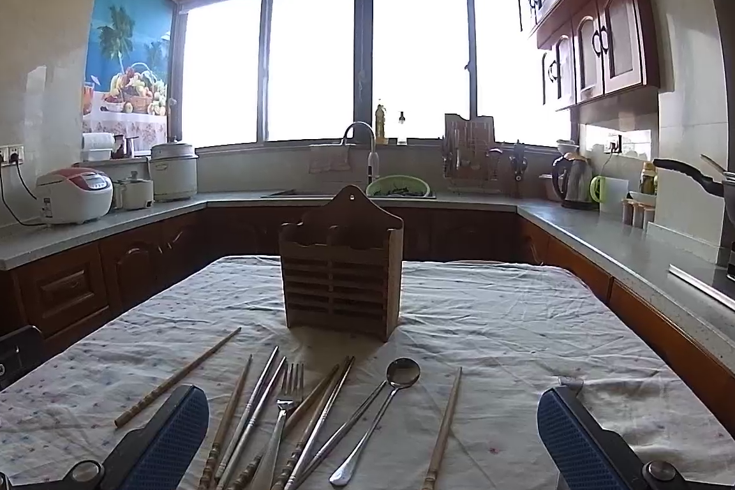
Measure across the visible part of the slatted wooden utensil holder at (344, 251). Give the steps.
True span: about 18.8 cm
Edges: (336, 328), (344, 188)
Apparent span = sqrt((344 - 336)^2 + (328 - 188)^2) = 140 px
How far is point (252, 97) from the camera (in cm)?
233.1
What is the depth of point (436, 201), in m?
1.614
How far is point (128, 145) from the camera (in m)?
1.820
